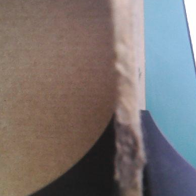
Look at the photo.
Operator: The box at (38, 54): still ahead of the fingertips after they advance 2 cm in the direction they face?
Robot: yes
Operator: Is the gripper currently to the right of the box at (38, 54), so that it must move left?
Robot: yes
